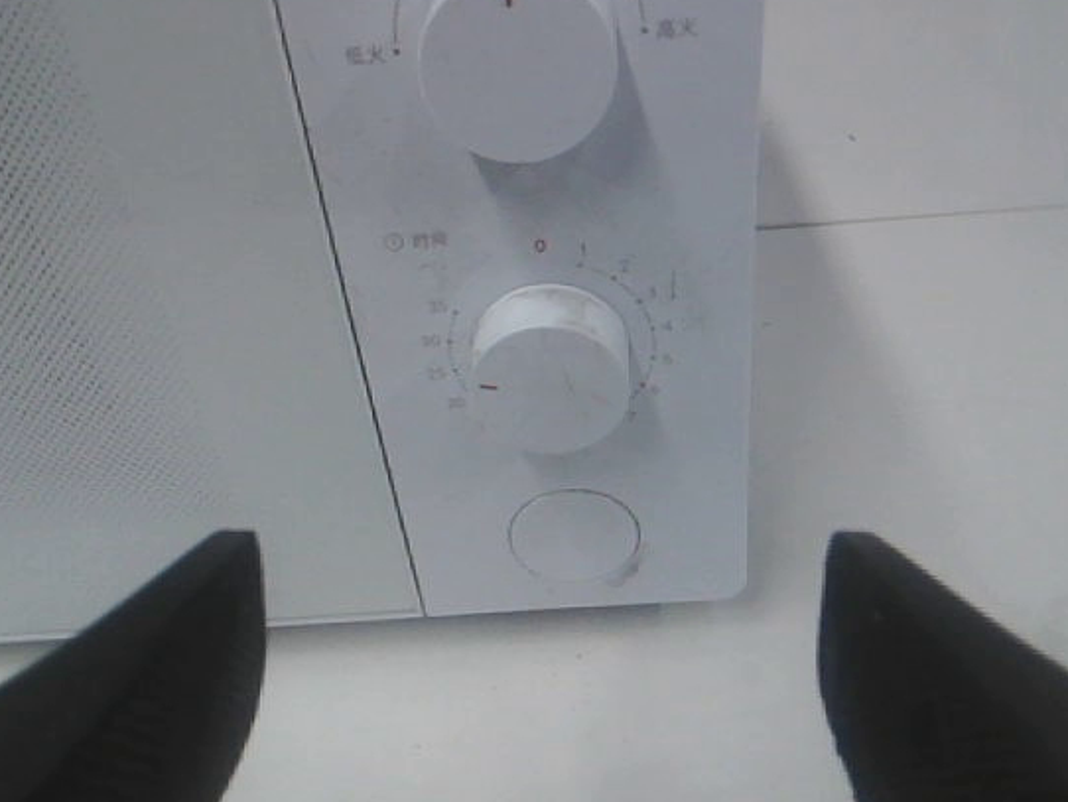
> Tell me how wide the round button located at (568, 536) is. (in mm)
About 35mm.
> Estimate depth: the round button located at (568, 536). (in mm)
Its depth is about 268mm.
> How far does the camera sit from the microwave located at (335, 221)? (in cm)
It's 21.6cm away.
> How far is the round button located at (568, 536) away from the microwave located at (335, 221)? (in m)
approx 0.108m
